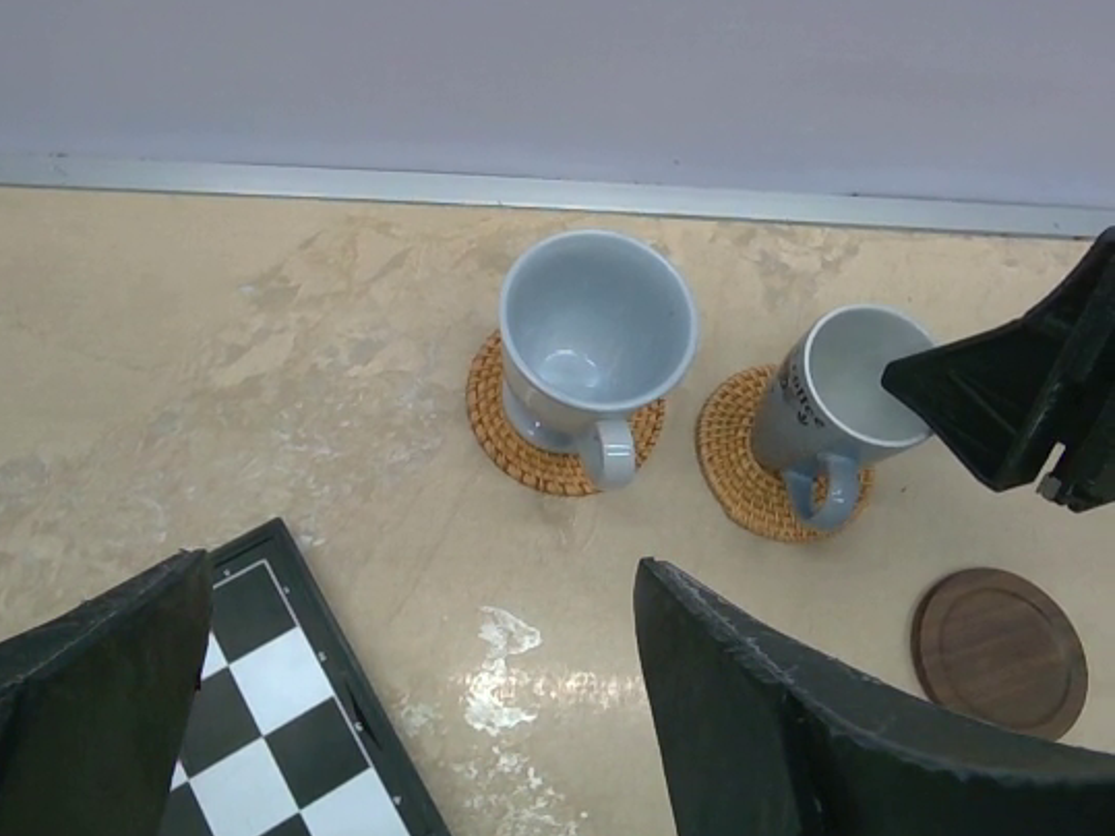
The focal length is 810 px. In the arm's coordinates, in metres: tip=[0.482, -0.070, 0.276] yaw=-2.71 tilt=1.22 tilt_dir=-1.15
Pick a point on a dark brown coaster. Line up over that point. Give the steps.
Dark brown coaster: pixel (1002, 654)
Spot straight below the gripper: (415, 689)
Gap right in the image: about 0.297 m
Gap up in the image: about 0.017 m
Image right, in the arm's axes = (cos(yaw), sin(yaw)) = (cos(-2.71), sin(-2.71)) = (-0.908, -0.418)
Image up, in the arm's axes = (-sin(yaw), cos(yaw)) = (0.418, -0.908)
Move = gap right * image right + gap up * image up = 0.297 * (-0.908, -0.418) + 0.017 * (0.418, -0.908) = (-0.263, -0.140) m
Goal = tip + move = (0.482, -0.070) + (-0.263, -0.140) = (0.219, -0.210) m
Distance to move = sqrt((-0.263)^2 + (-0.140)^2) = 0.298 m
Lined up before the move (within 0.02 m)? 0.298 >= 0.02, so no
